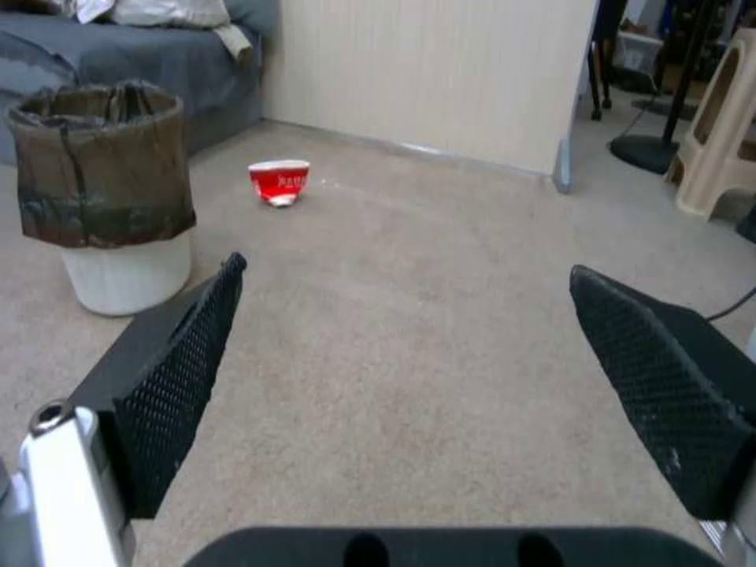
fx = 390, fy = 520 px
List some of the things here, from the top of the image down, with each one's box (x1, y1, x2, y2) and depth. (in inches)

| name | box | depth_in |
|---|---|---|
| black stand | [610, 0, 717, 175] | 62.9 |
| gray sofa | [0, 0, 277, 164] | 50.3 |
| beige plastic stool | [666, 28, 756, 220] | 45.1 |
| white trash bin | [613, 31, 663, 79] | 123.7 |
| red paper cup | [248, 160, 309, 207] | 39.9 |
| white trash bin | [61, 230, 192, 316] | 25.3 |

